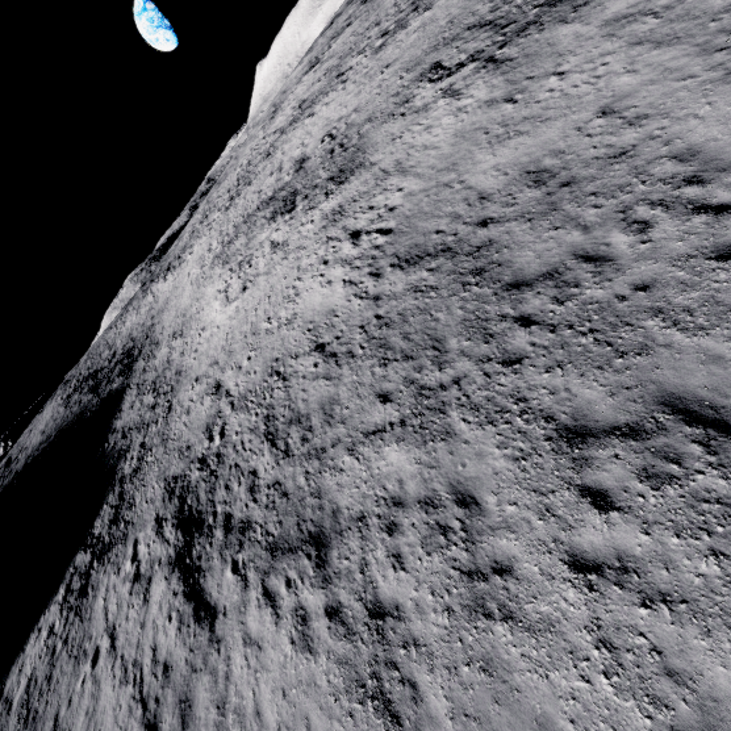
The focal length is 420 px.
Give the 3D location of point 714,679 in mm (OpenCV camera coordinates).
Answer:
(4121, 3695, 4924)

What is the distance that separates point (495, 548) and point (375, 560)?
2.81 metres

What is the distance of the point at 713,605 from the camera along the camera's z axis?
5.21 metres

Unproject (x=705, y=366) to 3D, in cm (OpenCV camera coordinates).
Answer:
(537, 0, 651)

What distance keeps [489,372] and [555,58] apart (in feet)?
38.6

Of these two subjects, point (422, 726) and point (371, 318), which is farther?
point (371, 318)

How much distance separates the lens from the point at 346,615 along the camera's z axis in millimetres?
8891

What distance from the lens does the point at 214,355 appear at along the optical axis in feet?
79.6

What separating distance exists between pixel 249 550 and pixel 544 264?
11.1 metres

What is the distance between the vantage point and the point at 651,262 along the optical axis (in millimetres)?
7962

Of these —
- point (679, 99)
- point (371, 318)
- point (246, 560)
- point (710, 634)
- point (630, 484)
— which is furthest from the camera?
point (371, 318)

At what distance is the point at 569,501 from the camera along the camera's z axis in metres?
6.93

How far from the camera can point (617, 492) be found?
652 centimetres

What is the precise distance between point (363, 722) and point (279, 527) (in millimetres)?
5224

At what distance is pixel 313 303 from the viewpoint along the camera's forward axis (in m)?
17.4

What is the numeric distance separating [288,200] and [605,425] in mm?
26808

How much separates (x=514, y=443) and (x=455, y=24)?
23.9 metres

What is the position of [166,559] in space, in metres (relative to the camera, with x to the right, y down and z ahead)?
(-7.16, 6.96, 15.46)

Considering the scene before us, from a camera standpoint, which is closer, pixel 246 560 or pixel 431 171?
pixel 246 560

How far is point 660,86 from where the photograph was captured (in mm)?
9949

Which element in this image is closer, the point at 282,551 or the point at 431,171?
the point at 282,551

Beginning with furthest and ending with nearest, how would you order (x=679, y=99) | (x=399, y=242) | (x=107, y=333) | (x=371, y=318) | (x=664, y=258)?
1. (x=107, y=333)
2. (x=399, y=242)
3. (x=371, y=318)
4. (x=679, y=99)
5. (x=664, y=258)

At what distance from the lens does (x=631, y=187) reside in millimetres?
9123
